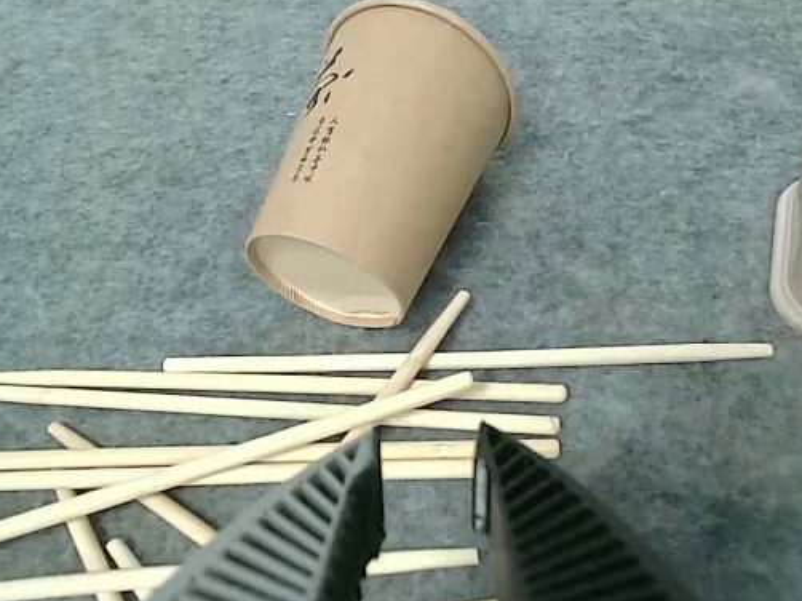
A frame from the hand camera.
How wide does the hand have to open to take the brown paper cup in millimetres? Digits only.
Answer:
55
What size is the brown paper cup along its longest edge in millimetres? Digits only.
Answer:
100
